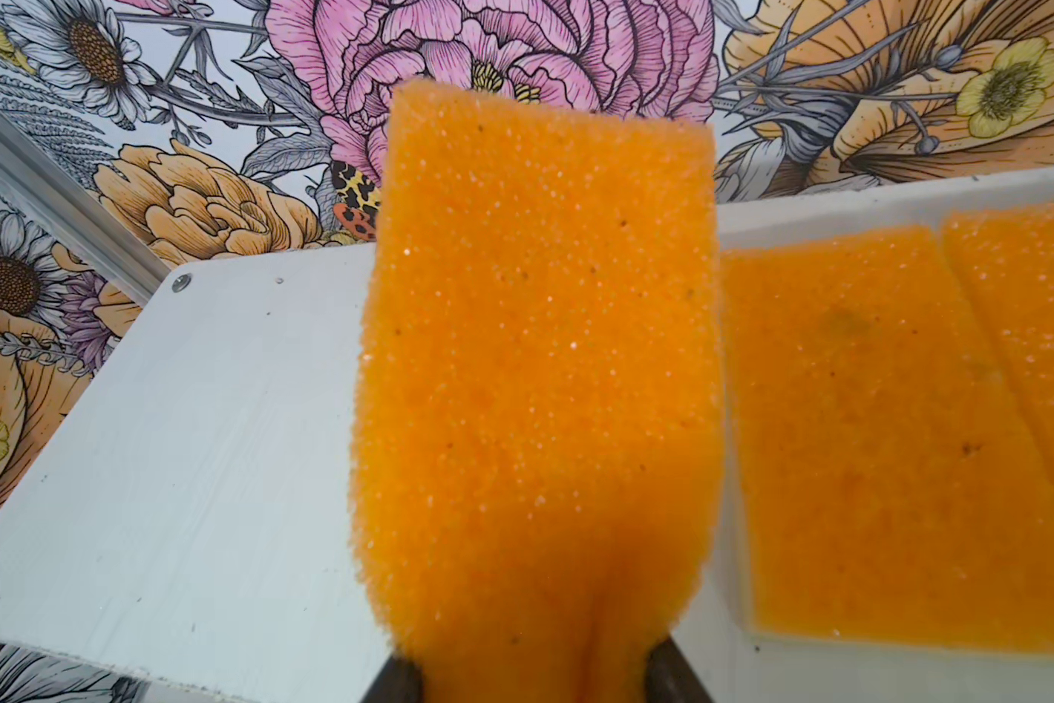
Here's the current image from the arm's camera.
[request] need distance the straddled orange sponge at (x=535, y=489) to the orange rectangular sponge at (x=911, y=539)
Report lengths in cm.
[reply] 9.6 cm
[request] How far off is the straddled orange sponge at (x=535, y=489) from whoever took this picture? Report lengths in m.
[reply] 0.081 m
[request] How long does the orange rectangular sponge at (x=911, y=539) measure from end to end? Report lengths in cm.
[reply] 11.5 cm
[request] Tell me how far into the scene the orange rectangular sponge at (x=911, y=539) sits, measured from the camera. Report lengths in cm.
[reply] 11.5 cm
